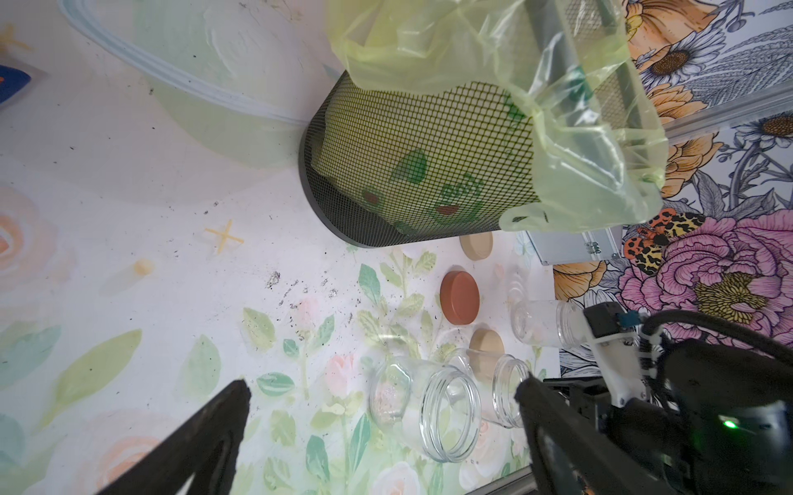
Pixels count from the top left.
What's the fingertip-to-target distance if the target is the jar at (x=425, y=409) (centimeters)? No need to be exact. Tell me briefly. 21 cm from the fingertips.
